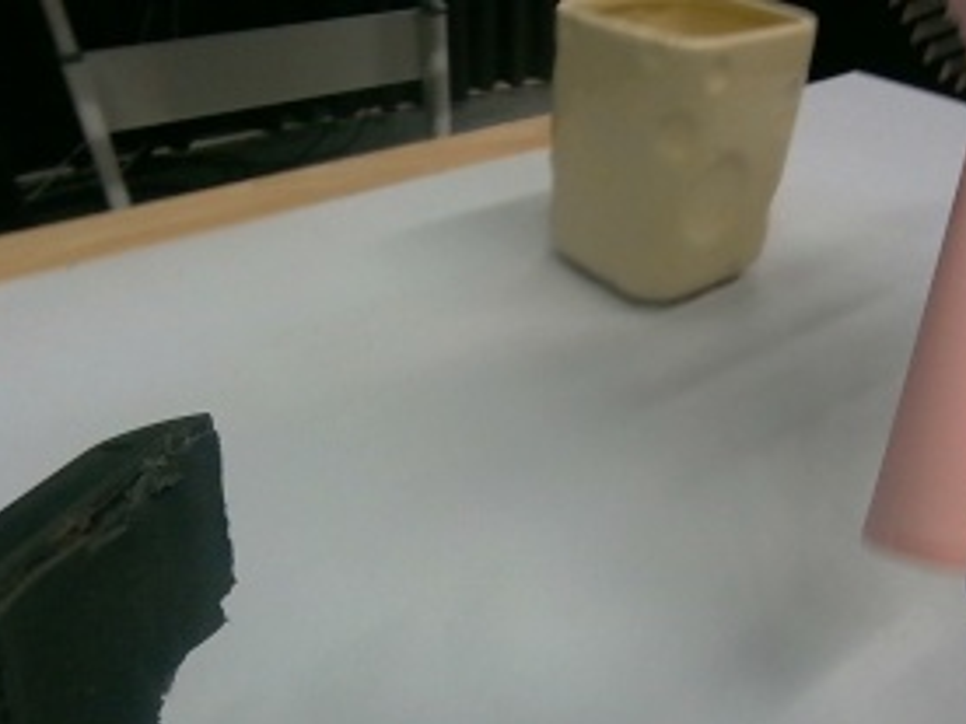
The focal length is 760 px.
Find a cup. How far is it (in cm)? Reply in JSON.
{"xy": [680, 71], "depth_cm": 27.0}
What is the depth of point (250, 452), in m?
0.26
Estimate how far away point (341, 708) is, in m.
0.19
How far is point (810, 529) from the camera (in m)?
0.24
